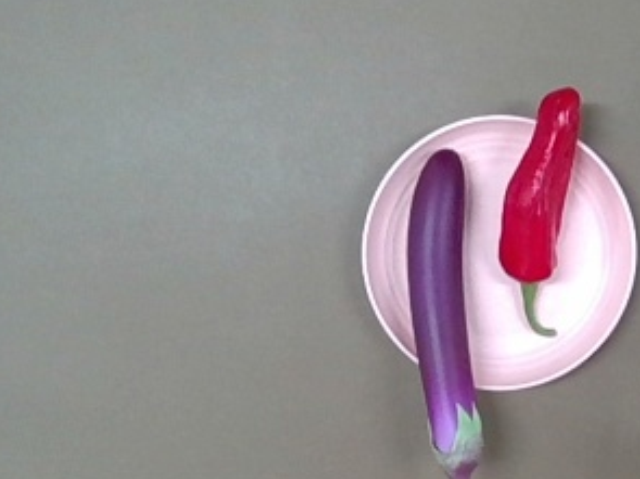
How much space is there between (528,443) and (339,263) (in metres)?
0.201

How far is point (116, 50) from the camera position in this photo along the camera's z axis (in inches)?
27.17

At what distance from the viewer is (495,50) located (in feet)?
2.045

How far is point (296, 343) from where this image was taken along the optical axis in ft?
2.172

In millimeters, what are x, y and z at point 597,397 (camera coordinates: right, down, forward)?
(209, 119, 608)

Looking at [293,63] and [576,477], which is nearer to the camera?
[576,477]

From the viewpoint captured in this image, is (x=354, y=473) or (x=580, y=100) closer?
(x=580, y=100)

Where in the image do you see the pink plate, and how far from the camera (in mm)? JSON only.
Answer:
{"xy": [604, 280], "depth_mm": 592}

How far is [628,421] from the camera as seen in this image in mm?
602

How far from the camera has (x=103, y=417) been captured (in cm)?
69.9

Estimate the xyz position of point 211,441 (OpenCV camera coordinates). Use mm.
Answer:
(-85, 161, 679)

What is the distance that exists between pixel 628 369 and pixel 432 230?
0.607 feet

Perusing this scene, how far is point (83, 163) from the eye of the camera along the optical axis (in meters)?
0.698

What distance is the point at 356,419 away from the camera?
65.2 centimetres

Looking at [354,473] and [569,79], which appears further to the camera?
[354,473]

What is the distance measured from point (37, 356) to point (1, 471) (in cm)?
10.3

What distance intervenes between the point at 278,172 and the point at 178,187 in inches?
3.11

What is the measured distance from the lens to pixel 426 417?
640 millimetres
